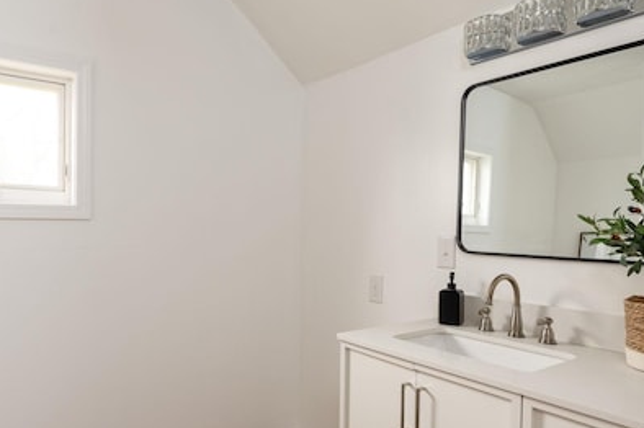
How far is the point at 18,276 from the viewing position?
1.80m

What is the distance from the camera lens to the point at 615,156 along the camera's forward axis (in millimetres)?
1492

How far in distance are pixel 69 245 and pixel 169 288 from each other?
50 cm

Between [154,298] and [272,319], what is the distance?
0.70 metres

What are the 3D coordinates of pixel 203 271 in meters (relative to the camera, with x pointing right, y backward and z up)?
(-0.62, -2.31, -0.31)

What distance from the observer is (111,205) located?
6.71ft

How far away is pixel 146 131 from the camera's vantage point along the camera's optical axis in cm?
216

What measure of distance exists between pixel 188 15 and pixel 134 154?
0.76m

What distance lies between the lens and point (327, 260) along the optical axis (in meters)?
2.53

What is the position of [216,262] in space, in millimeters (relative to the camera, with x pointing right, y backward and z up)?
(-562, -2360, -259)

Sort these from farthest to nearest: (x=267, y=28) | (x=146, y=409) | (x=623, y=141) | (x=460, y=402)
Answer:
1. (x=267, y=28)
2. (x=146, y=409)
3. (x=623, y=141)
4. (x=460, y=402)

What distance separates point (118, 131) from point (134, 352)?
1.04 metres

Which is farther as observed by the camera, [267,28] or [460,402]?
[267,28]

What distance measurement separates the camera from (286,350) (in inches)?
103

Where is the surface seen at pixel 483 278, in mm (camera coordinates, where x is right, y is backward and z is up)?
(611, -1806, -255)

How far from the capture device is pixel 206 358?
7.57 ft

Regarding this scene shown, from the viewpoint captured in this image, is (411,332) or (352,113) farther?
(352,113)

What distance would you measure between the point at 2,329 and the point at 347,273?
1593 mm

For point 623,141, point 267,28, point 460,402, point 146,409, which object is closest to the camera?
point 460,402

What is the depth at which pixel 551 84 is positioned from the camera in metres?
1.67

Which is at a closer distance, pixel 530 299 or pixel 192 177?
pixel 530 299

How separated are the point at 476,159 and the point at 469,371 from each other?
0.92 metres

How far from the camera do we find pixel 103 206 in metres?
2.02
